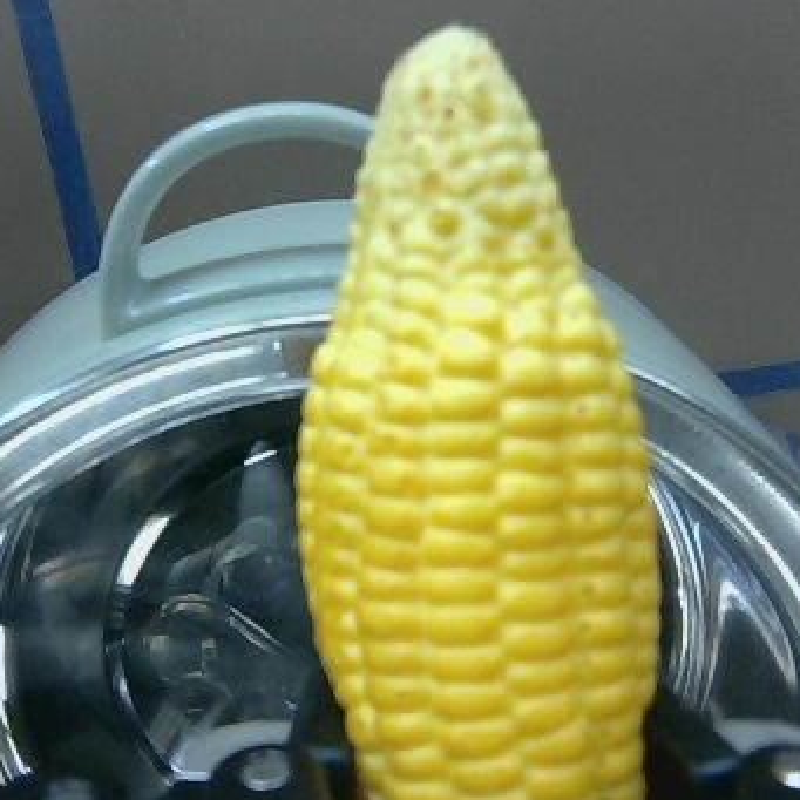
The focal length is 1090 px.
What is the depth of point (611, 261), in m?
0.334
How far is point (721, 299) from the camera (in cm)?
33.9
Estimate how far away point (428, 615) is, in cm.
11.8
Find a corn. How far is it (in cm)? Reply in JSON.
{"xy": [477, 526], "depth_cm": 11.6}
